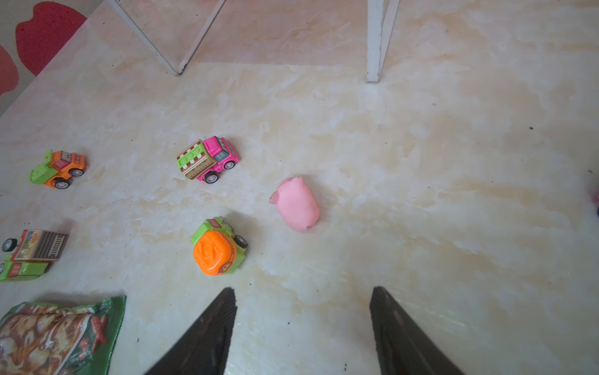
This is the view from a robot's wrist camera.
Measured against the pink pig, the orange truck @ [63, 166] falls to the left in the image.
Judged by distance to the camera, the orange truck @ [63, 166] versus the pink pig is farther.
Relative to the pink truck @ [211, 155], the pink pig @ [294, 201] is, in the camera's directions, 0.082 m right, 0.037 m down and 0.037 m back.
